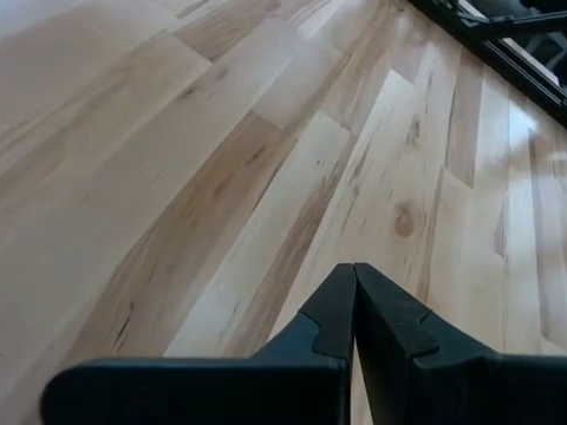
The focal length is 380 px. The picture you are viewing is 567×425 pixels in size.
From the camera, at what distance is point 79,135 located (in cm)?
23.3

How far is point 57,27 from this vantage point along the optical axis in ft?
0.87

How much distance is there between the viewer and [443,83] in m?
0.47

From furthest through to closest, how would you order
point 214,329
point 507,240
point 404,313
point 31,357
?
point 507,240 > point 214,329 > point 31,357 > point 404,313

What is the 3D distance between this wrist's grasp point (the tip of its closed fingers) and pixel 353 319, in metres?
0.04

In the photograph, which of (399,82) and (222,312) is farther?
(399,82)

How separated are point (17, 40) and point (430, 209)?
32.1cm

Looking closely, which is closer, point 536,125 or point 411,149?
point 411,149

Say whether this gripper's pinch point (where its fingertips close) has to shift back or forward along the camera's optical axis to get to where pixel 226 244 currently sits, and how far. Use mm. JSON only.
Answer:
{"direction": "forward", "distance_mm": 127}

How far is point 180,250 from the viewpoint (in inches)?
8.75

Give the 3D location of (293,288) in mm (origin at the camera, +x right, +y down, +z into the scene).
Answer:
(7, 47, 238)

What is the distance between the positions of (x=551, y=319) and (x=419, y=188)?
170 millimetres

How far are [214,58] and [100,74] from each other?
0.292 feet

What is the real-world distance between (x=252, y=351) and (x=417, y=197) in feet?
0.67

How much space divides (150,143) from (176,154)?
0.02 meters

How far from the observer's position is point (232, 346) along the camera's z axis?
20.6 cm

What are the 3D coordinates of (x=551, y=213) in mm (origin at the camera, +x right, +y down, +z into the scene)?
(316, 1, 420)

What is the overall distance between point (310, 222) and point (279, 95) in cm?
12.1

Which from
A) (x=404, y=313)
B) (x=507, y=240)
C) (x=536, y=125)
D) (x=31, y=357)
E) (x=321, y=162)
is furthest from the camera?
(x=536, y=125)

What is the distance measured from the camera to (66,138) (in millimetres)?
229

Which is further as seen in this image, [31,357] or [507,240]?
[507,240]

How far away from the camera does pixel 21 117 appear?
0.737ft

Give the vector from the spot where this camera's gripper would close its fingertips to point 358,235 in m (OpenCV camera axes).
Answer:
(0.035, -0.003, 0.174)

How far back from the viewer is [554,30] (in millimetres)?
502

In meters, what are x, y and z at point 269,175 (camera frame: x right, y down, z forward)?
(-0.009, -0.027, 0.276)

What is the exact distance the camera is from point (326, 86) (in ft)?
1.18

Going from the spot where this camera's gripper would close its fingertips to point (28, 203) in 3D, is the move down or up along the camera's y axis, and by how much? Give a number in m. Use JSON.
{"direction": "up", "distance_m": 0.024}
